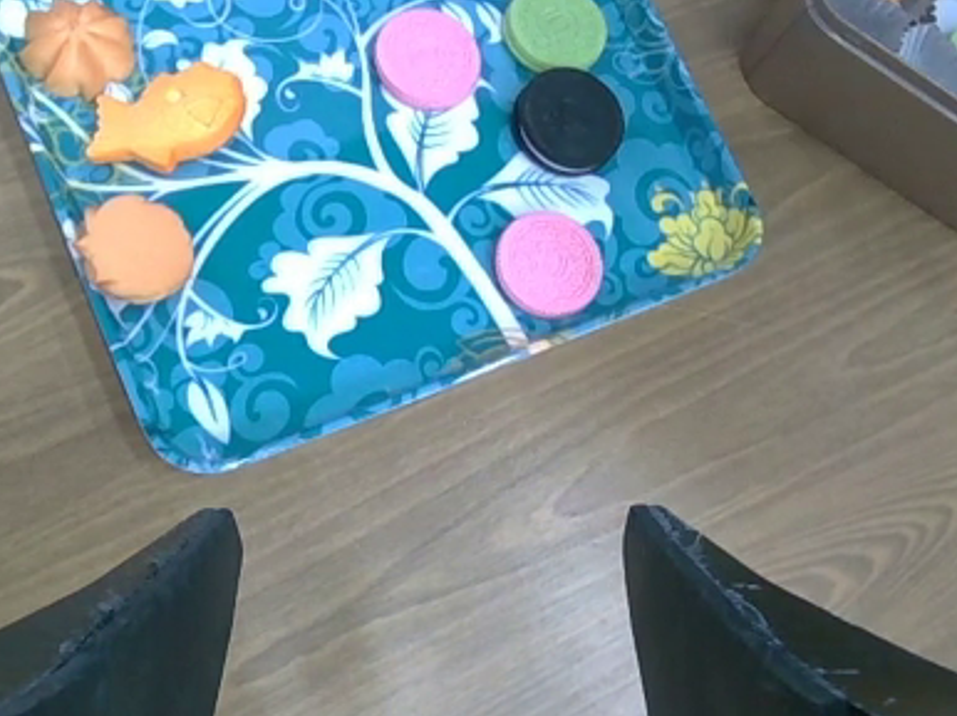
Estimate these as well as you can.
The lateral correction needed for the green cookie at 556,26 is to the right.
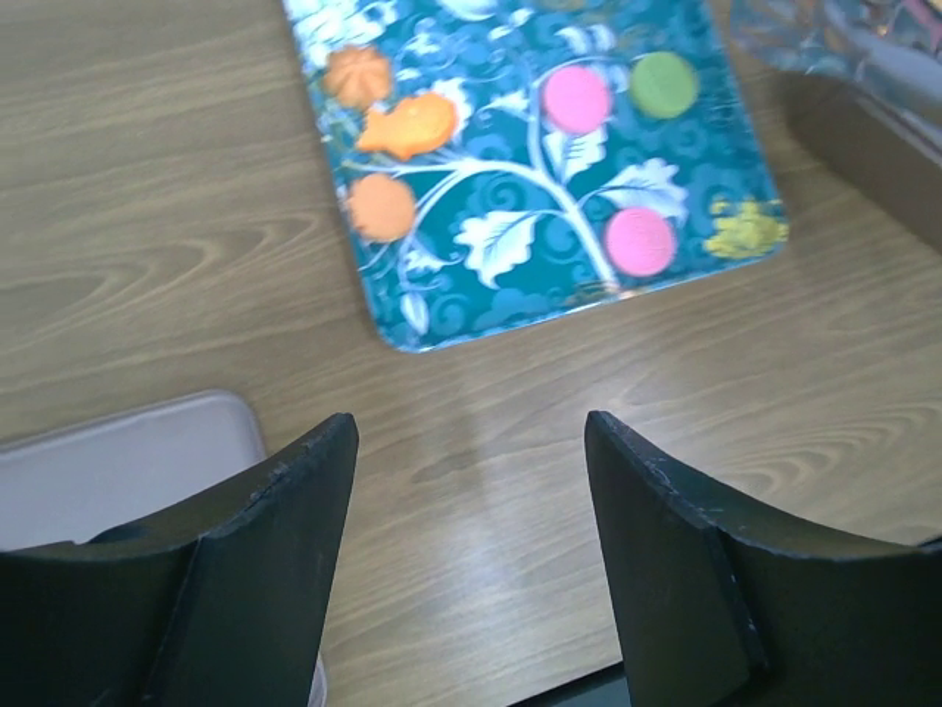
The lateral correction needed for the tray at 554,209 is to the right.
